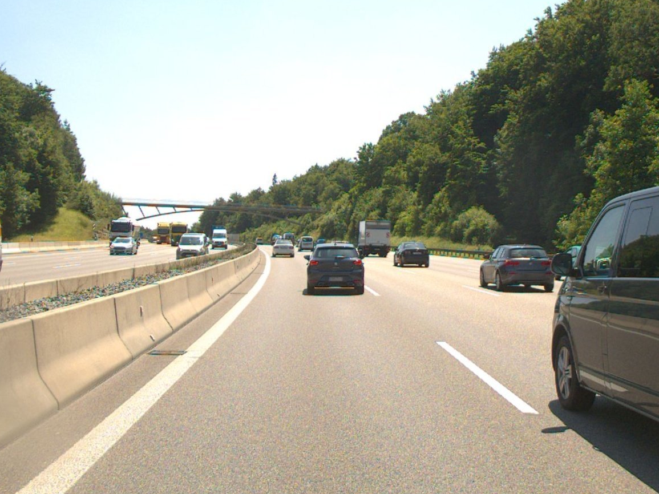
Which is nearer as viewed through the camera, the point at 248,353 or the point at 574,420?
the point at 574,420

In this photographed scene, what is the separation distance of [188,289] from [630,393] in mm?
12847

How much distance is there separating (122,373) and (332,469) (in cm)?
508

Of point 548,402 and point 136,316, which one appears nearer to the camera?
point 548,402

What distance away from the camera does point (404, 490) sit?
5786mm

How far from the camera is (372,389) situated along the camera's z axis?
31.6 ft

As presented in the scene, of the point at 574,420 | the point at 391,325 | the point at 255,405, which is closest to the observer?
the point at 574,420

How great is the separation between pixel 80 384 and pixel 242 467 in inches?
131

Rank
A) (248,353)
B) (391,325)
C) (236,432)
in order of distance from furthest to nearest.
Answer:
(391,325), (248,353), (236,432)

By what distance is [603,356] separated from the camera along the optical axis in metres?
7.70

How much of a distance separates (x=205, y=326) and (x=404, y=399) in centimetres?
821

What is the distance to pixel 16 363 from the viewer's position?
25.3 feet

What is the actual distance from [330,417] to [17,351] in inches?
107

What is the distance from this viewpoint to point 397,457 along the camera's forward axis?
6.62 meters

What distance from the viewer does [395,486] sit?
5.86 meters

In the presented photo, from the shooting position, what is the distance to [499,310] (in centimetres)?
2085

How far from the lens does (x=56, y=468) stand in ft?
20.5

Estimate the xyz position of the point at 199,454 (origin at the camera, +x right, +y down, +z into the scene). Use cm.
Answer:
(-94, 144, 670)

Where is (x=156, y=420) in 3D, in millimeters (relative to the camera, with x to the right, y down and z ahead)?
(-1494, 1425, 7960)

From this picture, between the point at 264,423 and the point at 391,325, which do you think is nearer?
the point at 264,423

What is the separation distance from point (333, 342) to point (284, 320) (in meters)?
4.17

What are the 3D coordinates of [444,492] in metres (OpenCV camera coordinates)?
(0.72, 1.46, 5.78)

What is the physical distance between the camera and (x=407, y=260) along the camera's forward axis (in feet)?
173
